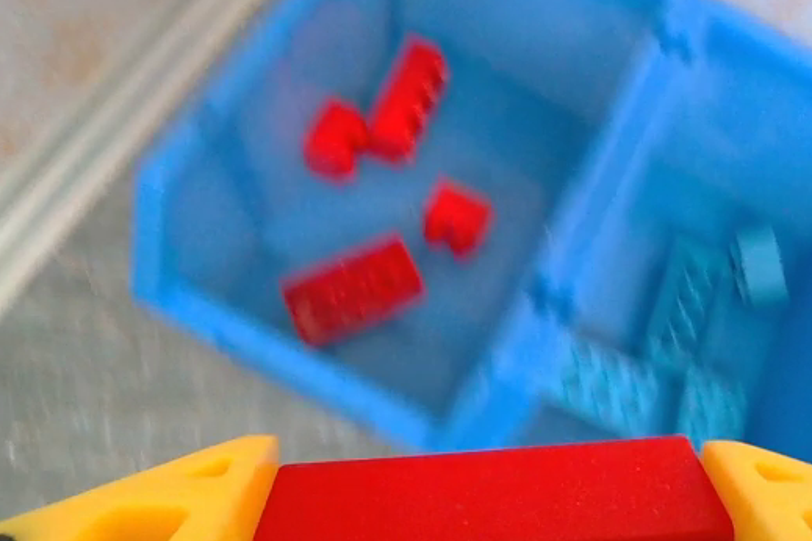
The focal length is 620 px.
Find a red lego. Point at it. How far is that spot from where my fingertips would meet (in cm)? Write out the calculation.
Where the fingertips would meet: pixel (491, 474), depth ≈ 9.4 cm
Red lego: pixel (492, 494), depth ≈ 7.5 cm
Forward = object depth - fingertip depth = 7.5 - 9.4 = -1.9 cm
Right of the fingertips ≈ 0.0 cm
Down from the fingertips ≈ -0.4 cm
Straight-line distance = sqrt(forward^2 + right^2 + down^2) = sqrt((-1.9)^2 + 0.0^2 + (-0.4)^2) = 1.9 cm
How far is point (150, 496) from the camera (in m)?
0.072
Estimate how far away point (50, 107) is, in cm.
37.3
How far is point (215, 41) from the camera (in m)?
0.378
